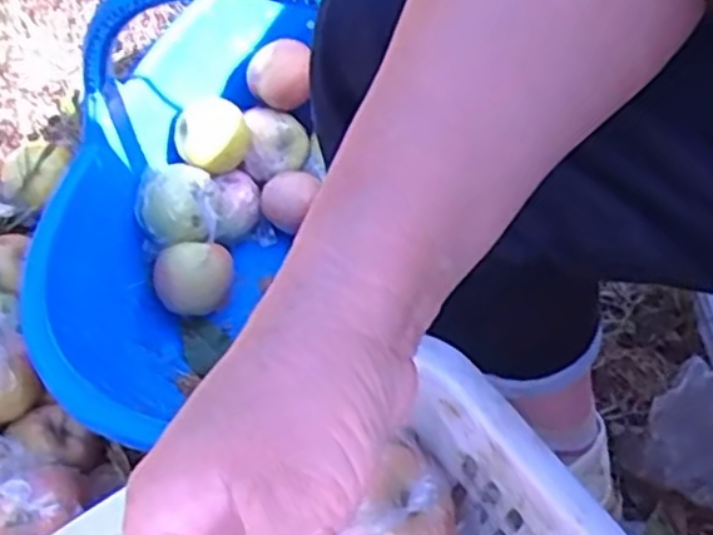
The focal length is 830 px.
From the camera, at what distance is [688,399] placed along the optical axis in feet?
2.103

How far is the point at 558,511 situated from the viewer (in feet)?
1.183

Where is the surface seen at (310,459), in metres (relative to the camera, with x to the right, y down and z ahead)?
(-0.012, 0.048, 0.207)

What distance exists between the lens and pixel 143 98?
73.5cm

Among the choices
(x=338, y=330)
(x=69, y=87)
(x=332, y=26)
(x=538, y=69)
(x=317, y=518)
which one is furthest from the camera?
(x=69, y=87)

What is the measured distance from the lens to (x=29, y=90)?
2.905 ft

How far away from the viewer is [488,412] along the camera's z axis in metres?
0.379

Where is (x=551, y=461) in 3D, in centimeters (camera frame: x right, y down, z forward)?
(8.6, 8.5, 36.3)

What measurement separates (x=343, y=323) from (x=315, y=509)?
0.050 metres

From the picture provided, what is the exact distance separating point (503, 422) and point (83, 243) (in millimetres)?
407

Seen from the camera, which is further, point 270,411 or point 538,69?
point 538,69

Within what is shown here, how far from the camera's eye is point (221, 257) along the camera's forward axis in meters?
0.724

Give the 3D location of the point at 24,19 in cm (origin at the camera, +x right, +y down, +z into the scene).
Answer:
(-38.5, -28.8, 96.0)

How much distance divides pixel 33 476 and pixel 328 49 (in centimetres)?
37.8

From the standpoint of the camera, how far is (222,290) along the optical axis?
0.738 m

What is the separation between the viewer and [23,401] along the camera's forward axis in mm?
637

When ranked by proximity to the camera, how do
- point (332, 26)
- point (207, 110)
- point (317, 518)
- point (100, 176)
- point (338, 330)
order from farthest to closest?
point (207, 110) > point (100, 176) > point (332, 26) > point (338, 330) > point (317, 518)

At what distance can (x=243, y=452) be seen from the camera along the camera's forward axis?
21.0 cm

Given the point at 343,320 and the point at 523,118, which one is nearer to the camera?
the point at 343,320

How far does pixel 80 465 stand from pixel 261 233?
0.924ft

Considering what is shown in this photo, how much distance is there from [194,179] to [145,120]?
0.070 metres

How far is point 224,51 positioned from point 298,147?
114 millimetres

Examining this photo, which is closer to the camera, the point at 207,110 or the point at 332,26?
the point at 332,26
